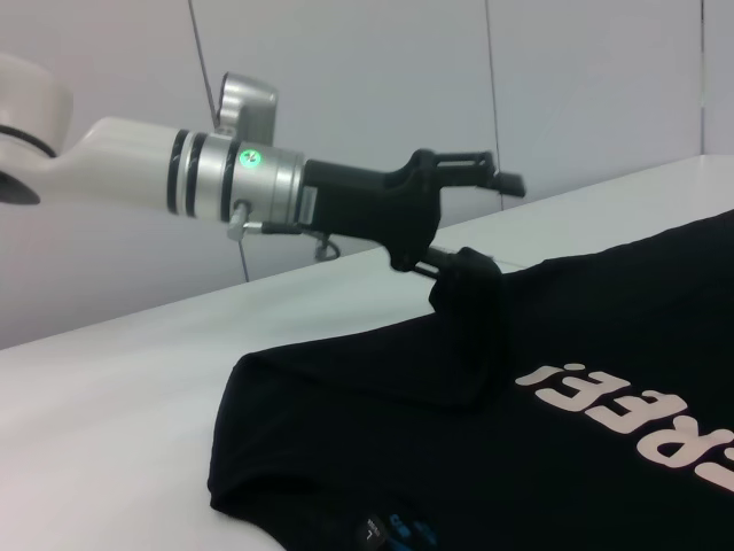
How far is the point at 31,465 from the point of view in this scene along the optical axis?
465 mm

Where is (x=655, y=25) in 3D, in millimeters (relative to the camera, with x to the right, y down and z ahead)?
(438, -391, 1094)

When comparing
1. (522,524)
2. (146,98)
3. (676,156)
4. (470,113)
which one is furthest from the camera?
(676,156)

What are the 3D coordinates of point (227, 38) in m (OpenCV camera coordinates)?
(-0.174, -0.284, 0.834)

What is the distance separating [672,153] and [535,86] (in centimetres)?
30.6

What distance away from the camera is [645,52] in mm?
1096

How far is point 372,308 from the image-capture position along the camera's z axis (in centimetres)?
67.5

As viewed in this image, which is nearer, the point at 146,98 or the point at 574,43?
the point at 146,98

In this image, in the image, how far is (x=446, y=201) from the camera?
3.305 ft

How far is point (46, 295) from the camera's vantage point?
2.650 ft

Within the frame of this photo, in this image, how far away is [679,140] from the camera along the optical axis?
45.97 inches

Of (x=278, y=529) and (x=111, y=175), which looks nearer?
(x=278, y=529)

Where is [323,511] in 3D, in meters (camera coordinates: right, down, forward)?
(-0.025, 0.119, 0.355)

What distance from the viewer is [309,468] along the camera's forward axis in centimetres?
39.2

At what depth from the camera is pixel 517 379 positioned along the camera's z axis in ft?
1.558

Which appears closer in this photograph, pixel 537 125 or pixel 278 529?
pixel 278 529

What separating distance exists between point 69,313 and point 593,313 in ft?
1.945

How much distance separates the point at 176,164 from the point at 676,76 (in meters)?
0.936

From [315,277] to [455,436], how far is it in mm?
424

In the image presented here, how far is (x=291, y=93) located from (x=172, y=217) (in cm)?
21.5

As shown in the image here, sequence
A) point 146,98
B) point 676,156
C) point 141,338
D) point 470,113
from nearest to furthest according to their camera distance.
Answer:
1. point 141,338
2. point 146,98
3. point 470,113
4. point 676,156

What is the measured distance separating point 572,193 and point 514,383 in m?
0.651

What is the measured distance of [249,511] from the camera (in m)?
0.371
